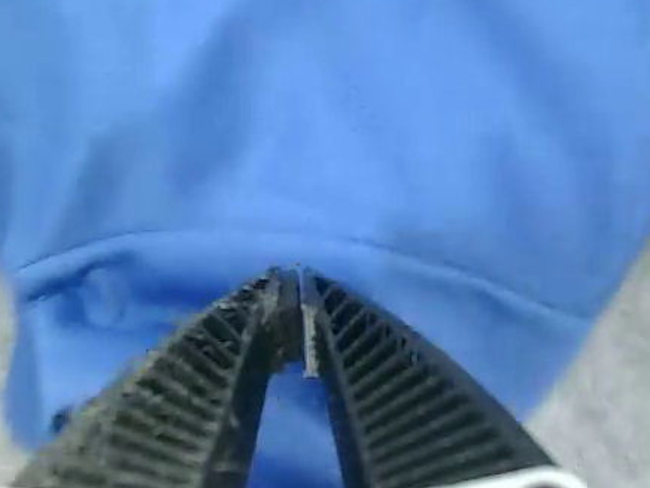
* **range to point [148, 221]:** 16.5 centimetres
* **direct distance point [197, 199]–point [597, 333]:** 10.4 centimetres
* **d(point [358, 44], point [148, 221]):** 6.6 centimetres
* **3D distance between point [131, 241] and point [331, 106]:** 5.8 centimetres
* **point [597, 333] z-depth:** 17.0 centimetres
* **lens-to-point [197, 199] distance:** 16.4 centimetres
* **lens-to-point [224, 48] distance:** 15.6 centimetres
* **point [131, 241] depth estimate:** 16.6 centimetres
